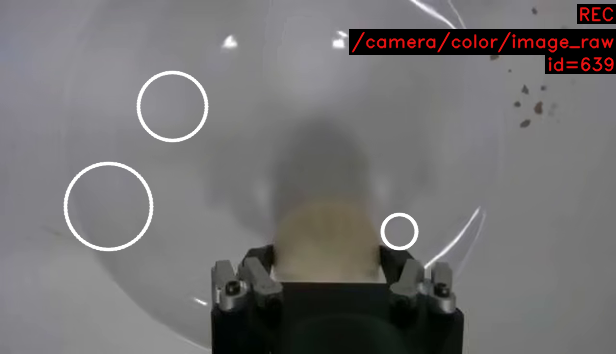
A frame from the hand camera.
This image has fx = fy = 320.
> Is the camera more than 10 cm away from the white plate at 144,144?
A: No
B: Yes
B
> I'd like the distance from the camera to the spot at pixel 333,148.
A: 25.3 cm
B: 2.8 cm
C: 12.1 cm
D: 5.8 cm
A
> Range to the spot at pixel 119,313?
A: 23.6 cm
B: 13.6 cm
A
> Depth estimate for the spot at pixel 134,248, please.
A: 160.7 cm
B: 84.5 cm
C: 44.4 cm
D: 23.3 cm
D
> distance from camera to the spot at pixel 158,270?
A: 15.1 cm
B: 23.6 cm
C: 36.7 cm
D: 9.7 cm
B
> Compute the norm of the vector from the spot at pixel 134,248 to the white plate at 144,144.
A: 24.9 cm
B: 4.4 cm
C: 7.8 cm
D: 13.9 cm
C
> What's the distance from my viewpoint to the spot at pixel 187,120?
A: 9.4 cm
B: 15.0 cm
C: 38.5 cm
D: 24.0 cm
D
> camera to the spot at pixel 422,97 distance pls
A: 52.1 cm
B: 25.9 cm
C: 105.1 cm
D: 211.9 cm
B
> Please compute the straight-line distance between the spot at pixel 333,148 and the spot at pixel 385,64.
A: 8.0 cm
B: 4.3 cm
A
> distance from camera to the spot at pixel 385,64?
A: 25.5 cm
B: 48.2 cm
A
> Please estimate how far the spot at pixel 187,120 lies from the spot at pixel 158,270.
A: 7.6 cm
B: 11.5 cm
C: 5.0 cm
B
